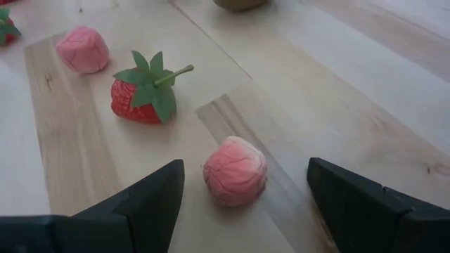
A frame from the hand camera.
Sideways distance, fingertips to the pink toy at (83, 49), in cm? left: 10.5 centimeters
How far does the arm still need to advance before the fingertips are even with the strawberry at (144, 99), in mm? about 21 millimeters
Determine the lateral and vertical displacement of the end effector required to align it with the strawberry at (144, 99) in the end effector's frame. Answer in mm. left: 53 millimeters, up: 28 millimeters
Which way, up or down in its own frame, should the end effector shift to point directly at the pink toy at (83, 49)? up
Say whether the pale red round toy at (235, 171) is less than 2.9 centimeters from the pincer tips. yes
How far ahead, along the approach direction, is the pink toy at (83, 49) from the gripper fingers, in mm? about 63 millimeters
